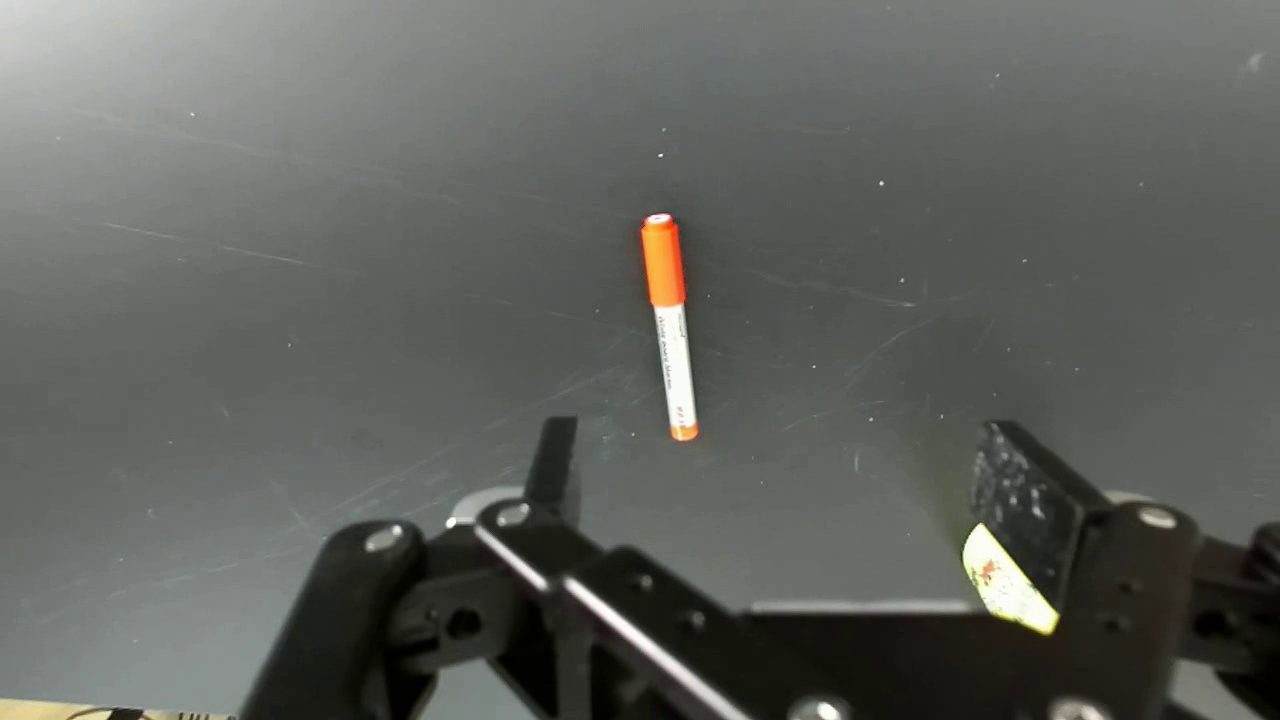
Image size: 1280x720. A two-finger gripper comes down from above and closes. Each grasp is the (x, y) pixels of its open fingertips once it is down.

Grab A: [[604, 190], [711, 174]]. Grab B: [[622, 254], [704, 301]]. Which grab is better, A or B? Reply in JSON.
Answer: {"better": "B", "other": "misses"}

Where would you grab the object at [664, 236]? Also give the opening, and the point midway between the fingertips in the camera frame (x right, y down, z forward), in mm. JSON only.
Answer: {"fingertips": [[640, 334], [703, 325]], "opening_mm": 37, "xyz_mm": [16, -20, 432]}

